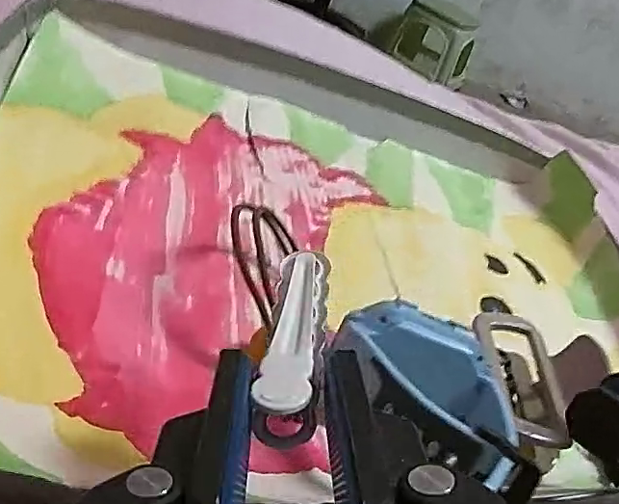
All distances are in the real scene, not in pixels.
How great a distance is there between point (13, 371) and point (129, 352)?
0.127ft

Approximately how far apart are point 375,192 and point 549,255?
12.4cm

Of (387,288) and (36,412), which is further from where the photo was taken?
(387,288)

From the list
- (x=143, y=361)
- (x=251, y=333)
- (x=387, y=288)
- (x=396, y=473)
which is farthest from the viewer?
(x=387, y=288)

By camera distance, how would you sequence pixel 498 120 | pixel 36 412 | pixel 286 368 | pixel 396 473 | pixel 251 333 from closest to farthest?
pixel 396 473, pixel 286 368, pixel 36 412, pixel 251 333, pixel 498 120

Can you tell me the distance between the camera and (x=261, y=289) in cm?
22.2

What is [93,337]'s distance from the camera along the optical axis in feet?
0.57

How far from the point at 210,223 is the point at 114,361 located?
8.1 centimetres

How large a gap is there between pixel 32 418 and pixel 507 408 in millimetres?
134

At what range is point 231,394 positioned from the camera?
0.10m

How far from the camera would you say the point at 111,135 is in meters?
0.25

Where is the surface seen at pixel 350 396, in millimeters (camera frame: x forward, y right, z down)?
(103, 7, 26)

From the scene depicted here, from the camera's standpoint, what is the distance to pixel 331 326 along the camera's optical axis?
0.22 meters

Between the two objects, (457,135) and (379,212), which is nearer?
(379,212)

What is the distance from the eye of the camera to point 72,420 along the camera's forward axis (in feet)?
0.47

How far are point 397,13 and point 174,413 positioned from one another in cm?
208.8

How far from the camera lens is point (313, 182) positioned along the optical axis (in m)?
0.29

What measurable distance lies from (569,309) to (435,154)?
0.424 feet

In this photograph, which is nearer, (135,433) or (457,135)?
(135,433)

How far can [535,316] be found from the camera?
290 mm

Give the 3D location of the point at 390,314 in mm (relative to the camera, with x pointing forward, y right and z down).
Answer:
(182, 25, 19)

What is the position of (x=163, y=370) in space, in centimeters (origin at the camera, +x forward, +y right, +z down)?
(17.7, -4.5, 3.7)

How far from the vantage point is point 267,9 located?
19.22 inches
